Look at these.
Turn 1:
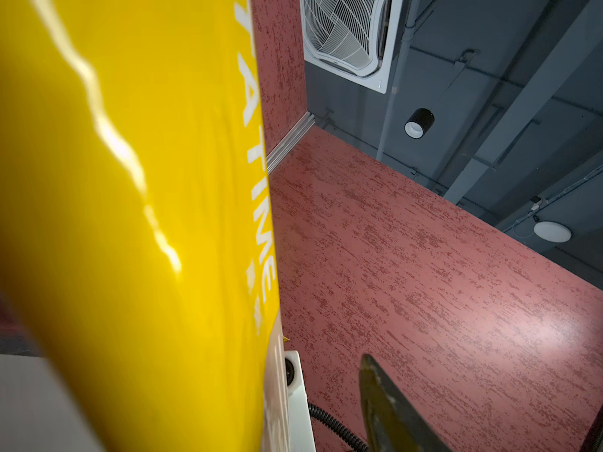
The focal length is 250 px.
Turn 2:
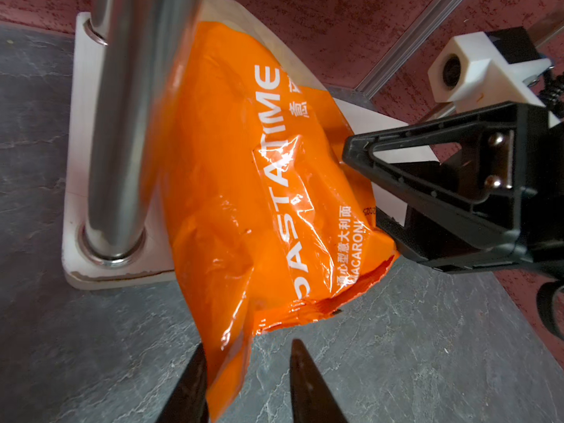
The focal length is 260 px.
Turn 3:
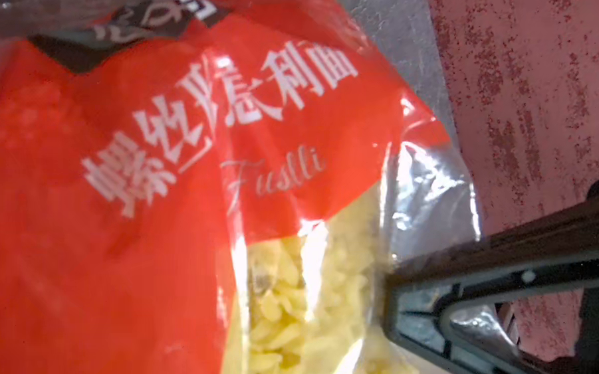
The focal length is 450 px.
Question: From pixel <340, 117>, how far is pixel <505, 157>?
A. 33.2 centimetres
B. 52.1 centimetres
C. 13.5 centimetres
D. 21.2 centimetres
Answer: B. 52.1 centimetres

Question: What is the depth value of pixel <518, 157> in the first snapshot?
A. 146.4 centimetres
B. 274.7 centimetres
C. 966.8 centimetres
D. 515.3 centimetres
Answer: B. 274.7 centimetres

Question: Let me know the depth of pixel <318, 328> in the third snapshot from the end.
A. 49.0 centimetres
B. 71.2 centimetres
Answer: B. 71.2 centimetres

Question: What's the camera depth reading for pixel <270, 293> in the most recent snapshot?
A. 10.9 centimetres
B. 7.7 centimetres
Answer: A. 10.9 centimetres

